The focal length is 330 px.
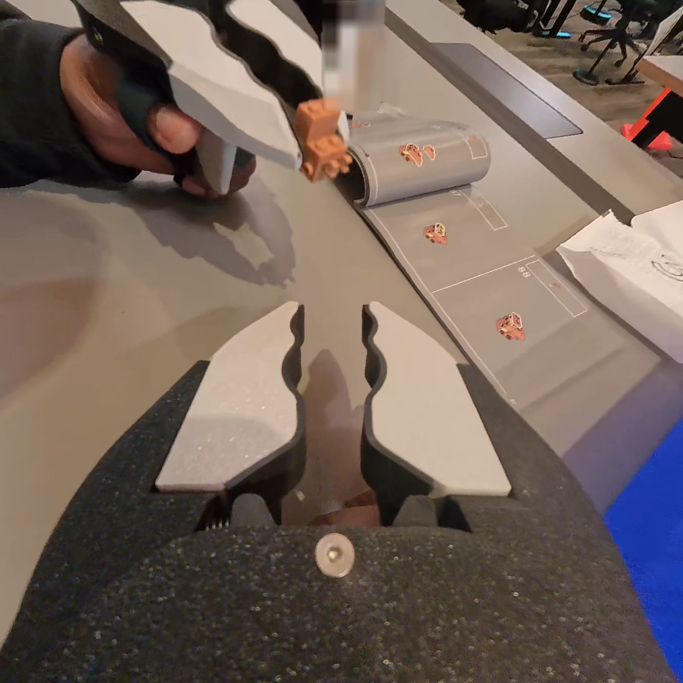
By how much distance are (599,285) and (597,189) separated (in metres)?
0.178

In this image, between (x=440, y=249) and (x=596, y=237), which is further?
(x=596, y=237)

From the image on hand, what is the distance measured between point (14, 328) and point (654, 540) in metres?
0.314

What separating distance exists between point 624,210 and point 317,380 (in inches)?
15.12

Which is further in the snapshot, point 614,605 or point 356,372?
point 356,372

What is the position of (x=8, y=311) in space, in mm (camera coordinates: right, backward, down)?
(-183, -174, -16)

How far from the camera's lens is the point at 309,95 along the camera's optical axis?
0.131m

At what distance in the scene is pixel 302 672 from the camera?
40 millimetres

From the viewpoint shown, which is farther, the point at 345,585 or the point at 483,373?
the point at 483,373

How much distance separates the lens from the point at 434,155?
26.2 cm

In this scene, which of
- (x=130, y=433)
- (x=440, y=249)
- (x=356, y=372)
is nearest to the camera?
(x=130, y=433)

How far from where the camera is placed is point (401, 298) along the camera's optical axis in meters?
0.232

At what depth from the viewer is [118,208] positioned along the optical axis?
0.223 metres

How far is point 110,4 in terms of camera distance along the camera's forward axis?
11.9cm

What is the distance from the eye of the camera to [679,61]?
3.918 feet

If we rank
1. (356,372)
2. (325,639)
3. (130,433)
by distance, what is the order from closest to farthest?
(325,639), (130,433), (356,372)

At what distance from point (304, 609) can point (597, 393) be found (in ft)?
0.820

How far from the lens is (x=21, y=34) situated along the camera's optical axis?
170 millimetres

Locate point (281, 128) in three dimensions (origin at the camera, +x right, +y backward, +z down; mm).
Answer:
(-23, -119, -80)

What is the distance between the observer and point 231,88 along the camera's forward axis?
0.115 metres

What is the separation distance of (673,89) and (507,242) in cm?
150.4

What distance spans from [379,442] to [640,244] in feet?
1.130

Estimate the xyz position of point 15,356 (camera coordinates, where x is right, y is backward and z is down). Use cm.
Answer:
(-16.8, -16.5, 0.7)
